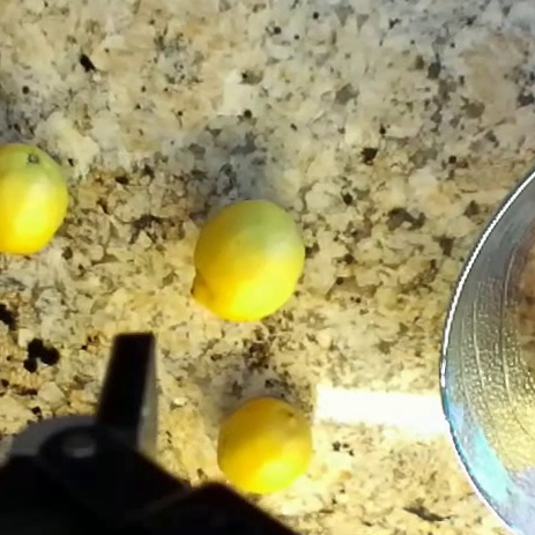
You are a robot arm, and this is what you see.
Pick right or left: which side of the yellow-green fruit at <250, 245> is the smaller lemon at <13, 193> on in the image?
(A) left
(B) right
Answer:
A
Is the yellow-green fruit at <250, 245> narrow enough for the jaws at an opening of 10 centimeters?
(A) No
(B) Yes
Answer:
B
